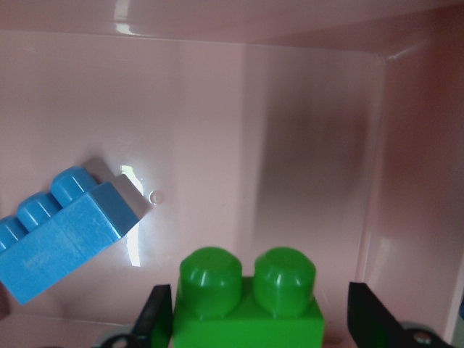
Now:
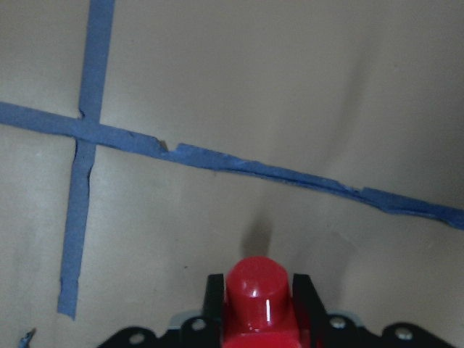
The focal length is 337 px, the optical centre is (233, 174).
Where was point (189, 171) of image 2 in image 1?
out of view
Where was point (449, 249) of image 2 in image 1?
out of view
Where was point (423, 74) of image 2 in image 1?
out of view
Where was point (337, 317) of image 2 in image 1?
on the gripper
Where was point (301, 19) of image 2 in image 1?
out of view
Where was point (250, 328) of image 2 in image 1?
out of view
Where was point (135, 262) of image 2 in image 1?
out of view
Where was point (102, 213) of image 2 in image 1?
out of view
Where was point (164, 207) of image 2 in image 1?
out of view
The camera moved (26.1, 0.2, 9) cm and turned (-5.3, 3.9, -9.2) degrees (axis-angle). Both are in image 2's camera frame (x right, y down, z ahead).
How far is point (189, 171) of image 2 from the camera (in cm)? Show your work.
In image 1: out of view, so can't triangulate
Depth by eye ≈ 15.9 cm
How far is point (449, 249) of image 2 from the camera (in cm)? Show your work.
In image 1: out of view, so can't triangulate
Depth by eye ≈ 16.9 cm
